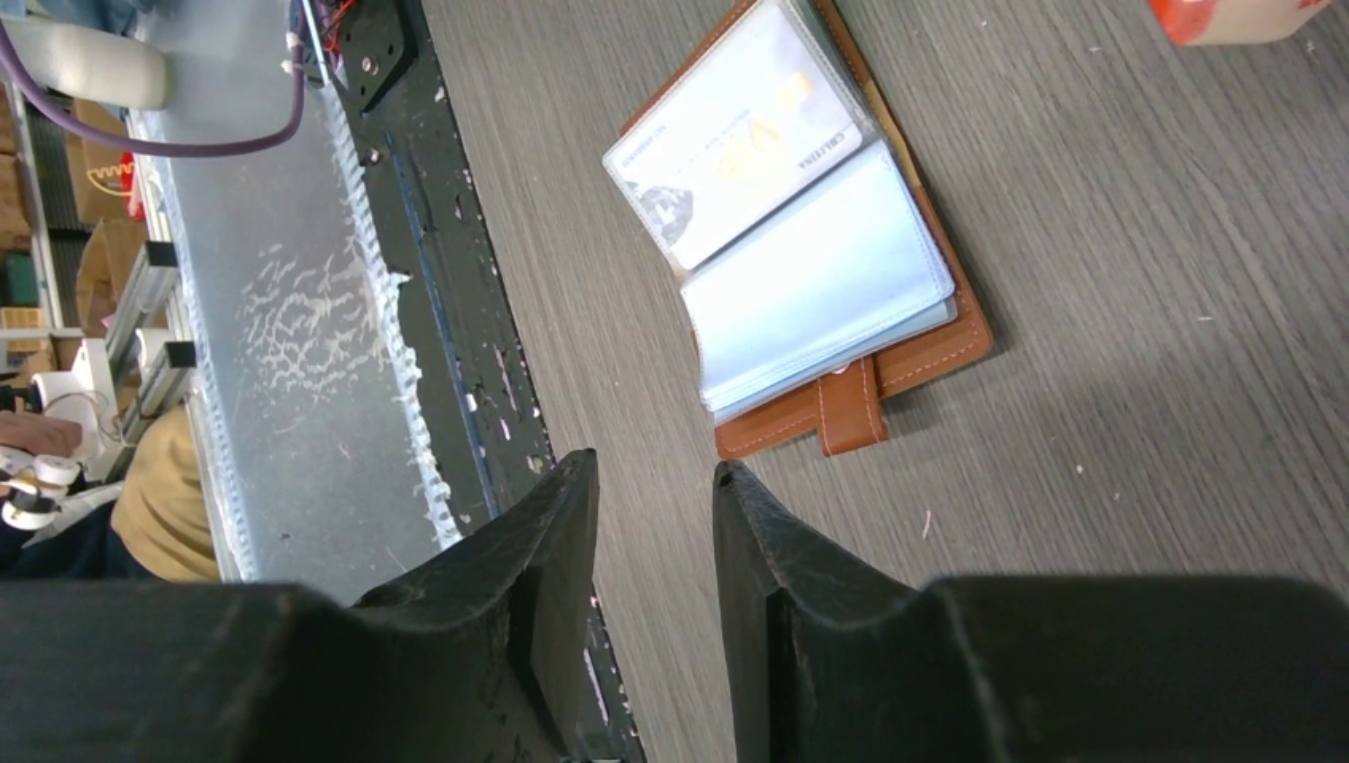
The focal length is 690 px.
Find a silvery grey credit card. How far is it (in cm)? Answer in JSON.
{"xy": [756, 123], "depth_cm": 23.6}
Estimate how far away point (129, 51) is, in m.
0.693
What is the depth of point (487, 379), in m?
0.388
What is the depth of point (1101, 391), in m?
0.195
